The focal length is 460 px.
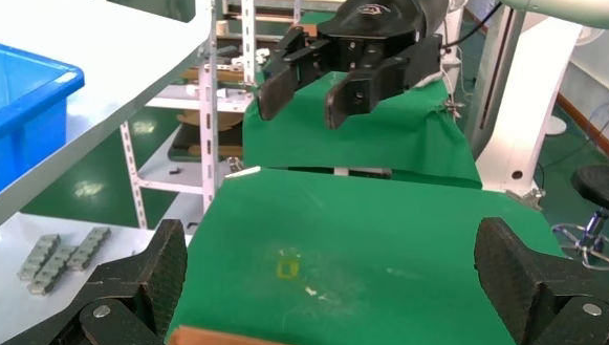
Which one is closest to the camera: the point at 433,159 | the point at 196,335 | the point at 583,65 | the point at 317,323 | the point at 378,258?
the point at 196,335

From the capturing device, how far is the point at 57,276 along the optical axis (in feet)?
2.512

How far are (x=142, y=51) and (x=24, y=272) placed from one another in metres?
0.452

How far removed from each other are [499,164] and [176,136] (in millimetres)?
1381

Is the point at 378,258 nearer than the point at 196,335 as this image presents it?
No

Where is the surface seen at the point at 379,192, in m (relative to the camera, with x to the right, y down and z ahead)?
(0.143, 0.039, 0.871)

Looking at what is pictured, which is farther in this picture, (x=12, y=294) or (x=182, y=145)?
(x=182, y=145)

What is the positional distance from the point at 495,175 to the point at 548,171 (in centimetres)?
99.4

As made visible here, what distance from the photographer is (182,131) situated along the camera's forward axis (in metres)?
2.026

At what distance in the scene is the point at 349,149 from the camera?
1.399 metres

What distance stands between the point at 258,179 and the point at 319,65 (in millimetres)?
537

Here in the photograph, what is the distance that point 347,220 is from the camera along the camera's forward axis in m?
0.787

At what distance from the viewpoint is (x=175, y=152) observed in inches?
73.51

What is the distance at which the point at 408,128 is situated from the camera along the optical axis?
4.441 feet

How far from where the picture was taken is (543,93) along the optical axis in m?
1.759

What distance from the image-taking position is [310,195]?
0.847 metres

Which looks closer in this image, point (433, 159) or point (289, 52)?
point (289, 52)

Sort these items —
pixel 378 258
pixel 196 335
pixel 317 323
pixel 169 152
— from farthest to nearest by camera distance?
pixel 169 152
pixel 378 258
pixel 317 323
pixel 196 335

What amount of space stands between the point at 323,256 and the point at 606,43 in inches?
125.22

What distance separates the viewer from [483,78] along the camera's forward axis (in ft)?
6.179

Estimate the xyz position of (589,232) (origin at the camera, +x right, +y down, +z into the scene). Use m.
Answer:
(1.185, 0.250, 1.888)

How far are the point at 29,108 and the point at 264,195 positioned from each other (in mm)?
535

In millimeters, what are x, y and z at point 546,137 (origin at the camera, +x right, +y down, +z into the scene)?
(1639, -231, 3120)
